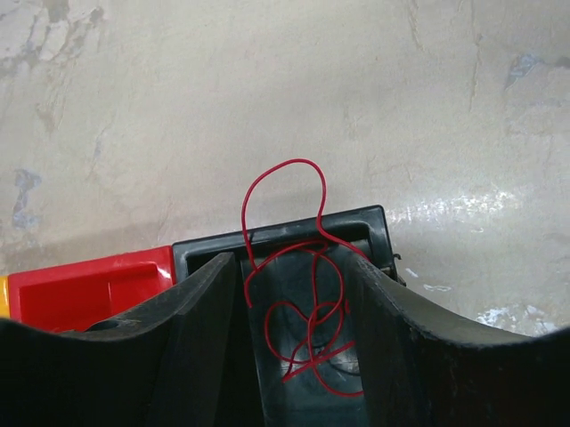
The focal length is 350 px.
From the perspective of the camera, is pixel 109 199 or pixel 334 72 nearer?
pixel 334 72

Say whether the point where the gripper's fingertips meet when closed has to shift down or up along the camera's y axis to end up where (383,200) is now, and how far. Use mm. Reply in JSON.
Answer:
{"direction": "up", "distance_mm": 31}

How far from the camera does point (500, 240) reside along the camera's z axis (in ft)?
0.76

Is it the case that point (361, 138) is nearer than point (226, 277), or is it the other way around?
point (226, 277)

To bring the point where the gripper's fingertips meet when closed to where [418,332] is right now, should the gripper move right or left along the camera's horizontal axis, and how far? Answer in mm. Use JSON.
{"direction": "right", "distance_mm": 25}

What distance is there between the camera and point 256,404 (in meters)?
0.25

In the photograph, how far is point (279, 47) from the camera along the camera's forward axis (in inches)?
11.00

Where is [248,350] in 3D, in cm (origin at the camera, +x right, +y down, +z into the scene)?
(-3.1, 9.5, 25.3)

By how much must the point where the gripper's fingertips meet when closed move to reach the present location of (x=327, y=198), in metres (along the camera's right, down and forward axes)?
(0.028, -0.033, 0.112)

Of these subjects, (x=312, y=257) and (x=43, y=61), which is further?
(x=43, y=61)

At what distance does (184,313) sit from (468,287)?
8.31 inches

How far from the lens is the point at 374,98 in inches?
10.19

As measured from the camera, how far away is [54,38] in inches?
13.12

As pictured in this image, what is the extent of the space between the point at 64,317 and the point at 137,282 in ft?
0.18

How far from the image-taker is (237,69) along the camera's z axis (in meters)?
0.29

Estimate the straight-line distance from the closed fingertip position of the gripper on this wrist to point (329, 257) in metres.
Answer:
0.11

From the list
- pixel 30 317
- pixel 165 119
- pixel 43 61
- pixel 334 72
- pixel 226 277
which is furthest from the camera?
pixel 43 61

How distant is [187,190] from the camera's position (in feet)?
0.94

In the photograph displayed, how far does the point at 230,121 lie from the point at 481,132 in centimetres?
18.7

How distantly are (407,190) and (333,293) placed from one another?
9.0 centimetres

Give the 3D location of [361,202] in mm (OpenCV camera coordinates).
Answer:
(50, -12, 255)

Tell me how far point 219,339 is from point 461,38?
0.26 metres

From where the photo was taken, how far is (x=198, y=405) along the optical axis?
9.4cm

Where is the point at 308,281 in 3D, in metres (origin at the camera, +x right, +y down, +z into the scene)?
(0.012, 0.046, 0.258)

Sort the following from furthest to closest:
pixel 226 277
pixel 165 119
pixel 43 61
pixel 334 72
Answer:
pixel 43 61
pixel 165 119
pixel 334 72
pixel 226 277

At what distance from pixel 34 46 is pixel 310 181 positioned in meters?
0.31

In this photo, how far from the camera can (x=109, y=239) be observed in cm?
30.1
